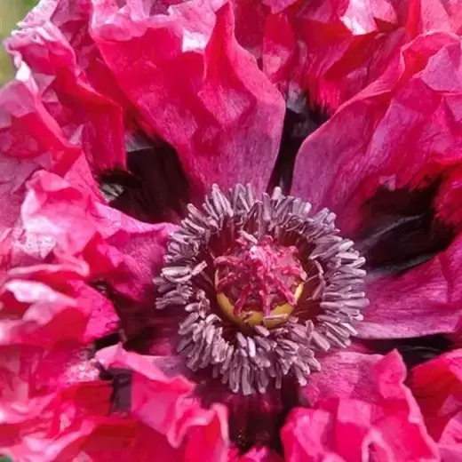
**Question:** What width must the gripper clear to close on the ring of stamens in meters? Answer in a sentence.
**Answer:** I'd say 0.04 m.

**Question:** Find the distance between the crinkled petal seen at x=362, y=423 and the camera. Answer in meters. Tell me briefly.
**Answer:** About 0.29 m from the camera.

